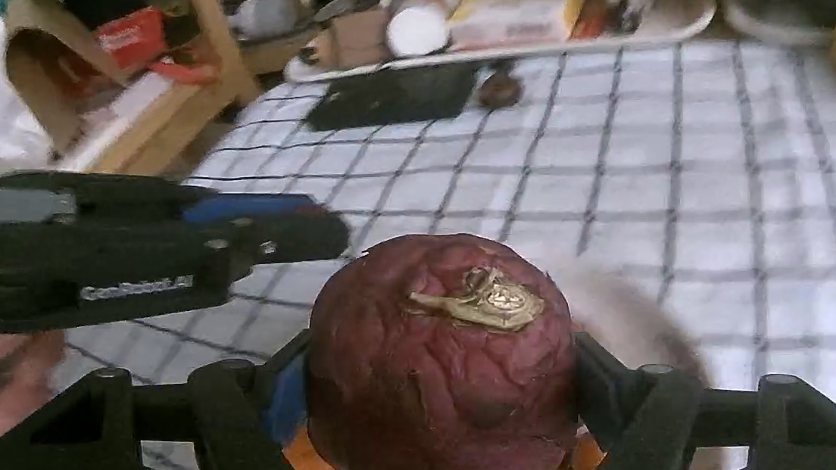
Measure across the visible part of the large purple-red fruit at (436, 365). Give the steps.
Real span ≈ 5.4 cm
Edges: (308, 365), (573, 365)
Span in pixels = 573 − 308 = 265 px
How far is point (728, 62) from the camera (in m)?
0.372
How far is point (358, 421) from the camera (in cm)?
10.3
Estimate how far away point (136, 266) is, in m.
0.138
